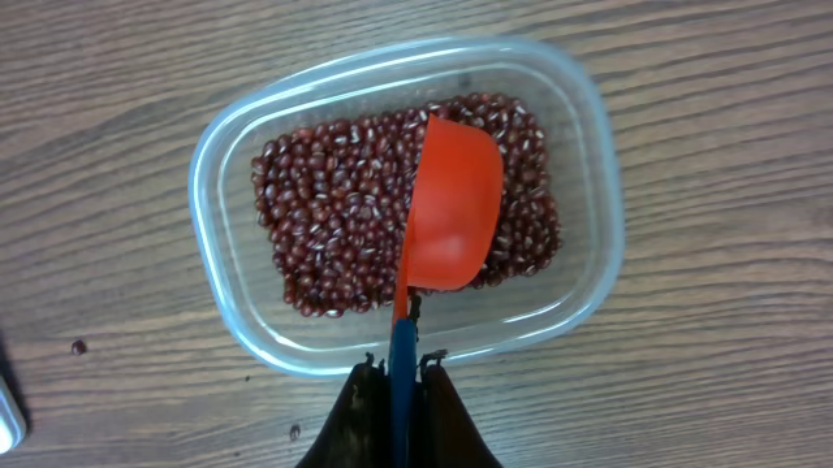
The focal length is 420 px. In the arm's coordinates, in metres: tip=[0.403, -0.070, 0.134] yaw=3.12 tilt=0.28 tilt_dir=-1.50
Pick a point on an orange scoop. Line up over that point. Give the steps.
Orange scoop: at (458, 183)
Where the gripper would land: (420, 256)
Offset right in the picture: about 0.012 m
Offset up in the picture: about 0.044 m
Picture right, in the arm's axes = (cos(yaw), sin(yaw)) = (cos(3.12), sin(3.12)) = (-1.000, 0.022)
Picture up, in the arm's axes = (-sin(yaw), cos(yaw)) = (-0.022, -1.000)
Move = offset right * picture right + offset up * picture up = 0.012 * (-1.000, 0.022) + 0.044 * (-0.022, -1.000) = (-0.013, -0.044) m
Target = tip + move = (0.403, -0.070) + (-0.013, -0.044) = (0.390, -0.114) m
Length of the move = sqrt((-0.013)^2 + (-0.044)^2) = 0.046 m
Lined up to begin with (within 0.02 m)? 0.046 >= 0.02, so no
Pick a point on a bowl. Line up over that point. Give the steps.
Bowl: at (406, 70)
Where the gripper would land: (420, 256)
Offset right in the picture: about -0.005 m
Offset up in the picture: about 0.084 m
Picture right, in the arm's axes = (cos(yaw), sin(yaw)) = (cos(3.12), sin(3.12)) = (-1.000, 0.022)
Picture up, in the arm's axes = (-sin(yaw), cos(yaw)) = (-0.022, -1.000)
Move = offset right * picture right + offset up * picture up = -0.005 * (-1.000, 0.022) + 0.084 * (-0.022, -1.000) = (0.003, -0.084) m
Target = tip + move = (0.403, -0.070) + (0.003, -0.084) = (0.406, -0.154) m
Length of the move = sqrt(0.003^2 + (-0.084)^2) = 0.084 m
Lined up to begin with (within 0.02 m)? 0.084 >= 0.02, so no
